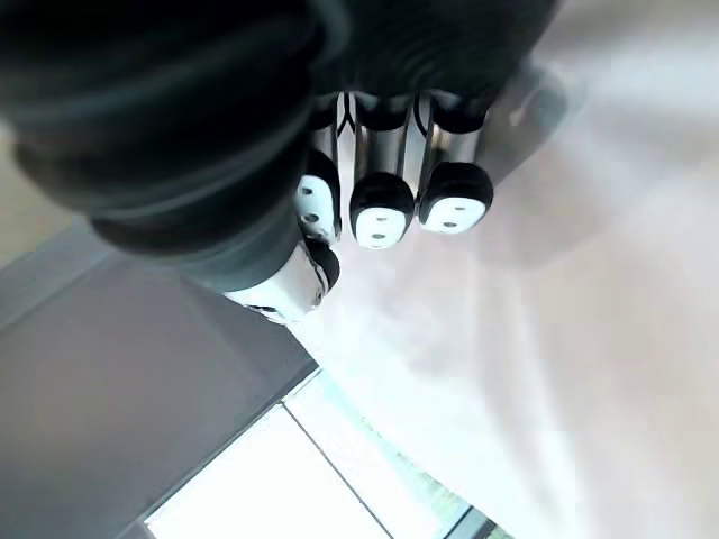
**I need the actual distance from the white sheet at (x=584, y=338) to the spot at pixel (x=43, y=441), not the on-screen one. Answer in centimetres. Just the number.**
190.2

**How far away does the white sheet at (x=584, y=338) sit from the point where this was shot, in centimetres? Just the number.**
14.0

**Based on this photo, what's the distance between the spot at pixel (x=575, y=248) and the spot at pixel (x=219, y=274), in centimetres? Just the number.**
12.3

**Roughly how much farther back than the spot at pixel (x=499, y=156) is the spot at pixel (x=43, y=441), in centimetres? Just the number.**
122.1

**In terms of depth, which comes first from the camera: the spot at pixel (x=306, y=129) or the spot at pixel (x=28, y=444)?**
spot at pixel (x=306, y=129)

**Say which is more distant from the camera: the spot at pixel (x=504, y=276) or the spot at pixel (x=219, y=274).**
spot at pixel (x=504, y=276)

**How much distance separates the camera from the spot at pixel (x=575, y=248), in centimetres? Just the number.**
12.5

